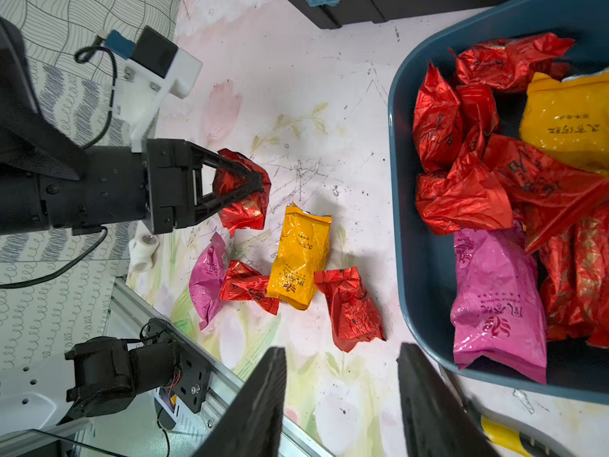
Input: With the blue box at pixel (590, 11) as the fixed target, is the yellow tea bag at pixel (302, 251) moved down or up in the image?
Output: up
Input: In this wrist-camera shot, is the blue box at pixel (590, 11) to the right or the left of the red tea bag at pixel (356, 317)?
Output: right
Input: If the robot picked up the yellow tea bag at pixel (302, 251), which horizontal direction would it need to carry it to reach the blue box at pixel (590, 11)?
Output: right
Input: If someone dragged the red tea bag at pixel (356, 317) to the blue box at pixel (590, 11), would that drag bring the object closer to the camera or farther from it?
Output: closer
